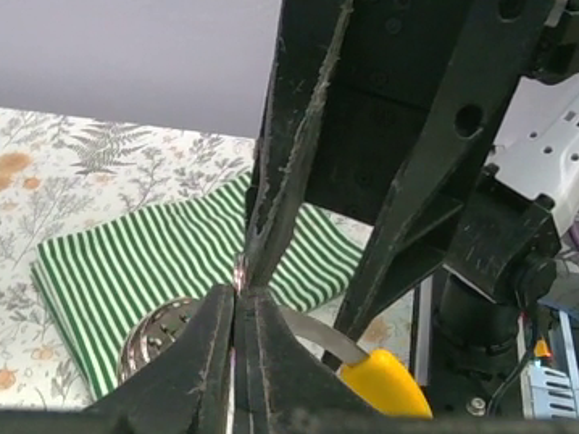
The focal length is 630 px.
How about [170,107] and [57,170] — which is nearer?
[57,170]

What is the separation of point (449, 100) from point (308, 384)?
0.118m

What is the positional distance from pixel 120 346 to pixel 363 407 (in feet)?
1.514

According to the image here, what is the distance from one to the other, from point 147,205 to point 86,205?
67 millimetres

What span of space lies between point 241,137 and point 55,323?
0.348 meters

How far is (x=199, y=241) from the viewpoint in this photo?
24.18 inches

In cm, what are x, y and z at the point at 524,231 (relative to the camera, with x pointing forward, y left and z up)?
(43.6, -15.9, -1.0)

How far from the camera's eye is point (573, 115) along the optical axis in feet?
1.494

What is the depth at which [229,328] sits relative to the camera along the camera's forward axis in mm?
113

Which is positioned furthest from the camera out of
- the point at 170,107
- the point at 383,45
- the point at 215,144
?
the point at 170,107

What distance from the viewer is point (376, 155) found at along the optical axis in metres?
0.225

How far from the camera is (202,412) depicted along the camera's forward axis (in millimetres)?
73

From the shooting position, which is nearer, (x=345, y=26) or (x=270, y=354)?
(x=270, y=354)

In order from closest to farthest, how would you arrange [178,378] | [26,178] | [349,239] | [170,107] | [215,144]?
[178,378], [349,239], [26,178], [215,144], [170,107]

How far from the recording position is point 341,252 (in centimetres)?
60.8

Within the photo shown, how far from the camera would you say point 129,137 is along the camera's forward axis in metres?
0.783

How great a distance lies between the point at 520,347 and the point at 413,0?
42.0 cm

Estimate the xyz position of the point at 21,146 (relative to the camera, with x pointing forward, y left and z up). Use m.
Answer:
(0.759, 0.333, 0.088)

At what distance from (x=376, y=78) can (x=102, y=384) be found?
0.364 metres

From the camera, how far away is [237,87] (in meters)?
0.807

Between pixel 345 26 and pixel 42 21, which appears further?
pixel 42 21

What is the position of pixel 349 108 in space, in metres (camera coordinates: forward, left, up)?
(0.220, -0.020, 0.037)

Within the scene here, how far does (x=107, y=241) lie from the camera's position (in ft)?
1.953
